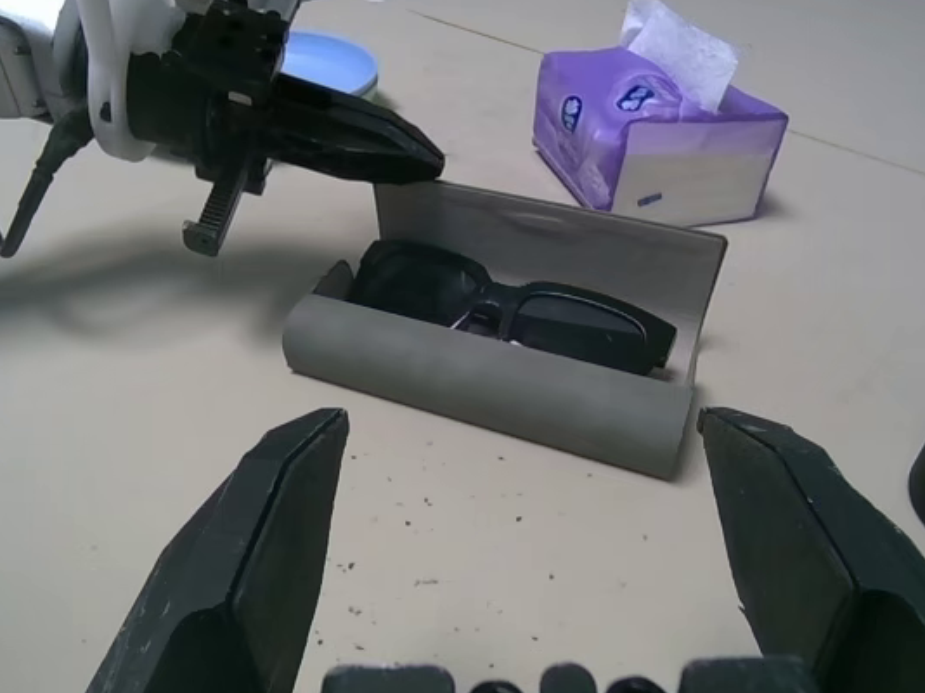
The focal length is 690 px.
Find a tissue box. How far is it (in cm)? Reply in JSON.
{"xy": [631, 146], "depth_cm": 33.9}
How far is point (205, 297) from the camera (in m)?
0.31
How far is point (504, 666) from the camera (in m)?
0.18
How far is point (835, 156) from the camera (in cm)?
46.7
